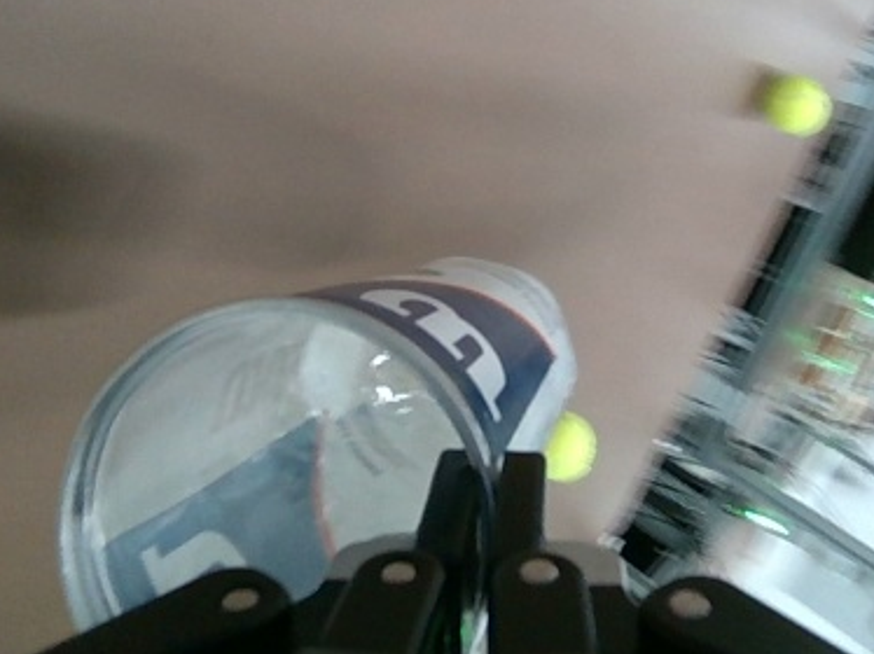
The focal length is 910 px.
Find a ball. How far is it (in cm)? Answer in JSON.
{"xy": [798, 103], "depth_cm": 96.0}
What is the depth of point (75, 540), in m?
0.169
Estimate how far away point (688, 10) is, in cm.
72.5
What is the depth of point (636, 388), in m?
1.136
